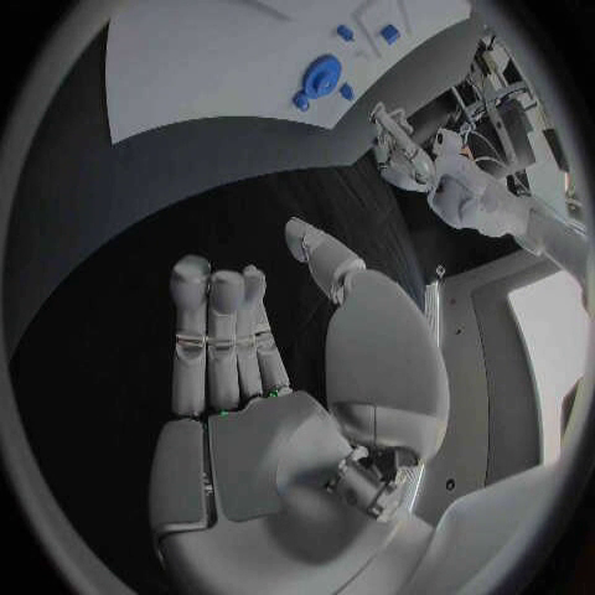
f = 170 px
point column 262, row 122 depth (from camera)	7.8 inches
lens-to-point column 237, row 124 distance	6.9 inches
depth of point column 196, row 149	6.6 inches
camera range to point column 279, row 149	11.7 inches
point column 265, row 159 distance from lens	11.9 inches
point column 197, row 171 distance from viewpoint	8.0 inches
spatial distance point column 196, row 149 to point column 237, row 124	2.4 inches
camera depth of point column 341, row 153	19.9 inches
